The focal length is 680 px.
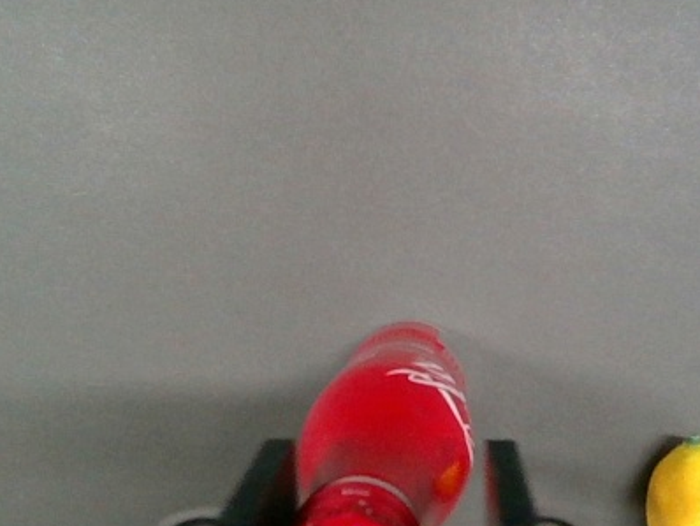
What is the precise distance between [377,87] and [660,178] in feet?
0.438

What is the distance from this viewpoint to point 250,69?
1.023 ft

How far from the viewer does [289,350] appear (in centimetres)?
31.5

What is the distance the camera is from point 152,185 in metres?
0.321

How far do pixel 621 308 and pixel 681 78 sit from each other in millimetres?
107

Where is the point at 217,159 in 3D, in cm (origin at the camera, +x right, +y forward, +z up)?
(-6.0, 31.6, 4.8)

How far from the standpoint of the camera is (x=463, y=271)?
0.992 ft

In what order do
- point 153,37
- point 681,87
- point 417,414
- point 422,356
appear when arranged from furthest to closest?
point 153,37, point 681,87, point 422,356, point 417,414

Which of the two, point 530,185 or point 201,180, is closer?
point 530,185

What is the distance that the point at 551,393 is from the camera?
0.299 meters

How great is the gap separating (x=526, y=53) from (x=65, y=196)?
0.221 m

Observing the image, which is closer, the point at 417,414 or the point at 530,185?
the point at 417,414

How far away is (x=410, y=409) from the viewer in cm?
17.8

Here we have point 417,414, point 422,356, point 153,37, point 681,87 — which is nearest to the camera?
point 417,414

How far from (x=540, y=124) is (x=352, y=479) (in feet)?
0.676

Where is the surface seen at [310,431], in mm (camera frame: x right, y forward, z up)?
(-10, 184, -45)

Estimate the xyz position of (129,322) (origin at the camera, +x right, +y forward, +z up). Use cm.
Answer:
(-10.1, 32.5, -2.7)

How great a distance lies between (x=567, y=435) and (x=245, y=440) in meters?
0.147

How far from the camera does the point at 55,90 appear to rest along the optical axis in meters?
0.325

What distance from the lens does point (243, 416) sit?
0.319m

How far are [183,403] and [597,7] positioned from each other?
0.260 metres

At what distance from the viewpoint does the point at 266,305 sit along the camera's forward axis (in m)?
0.316
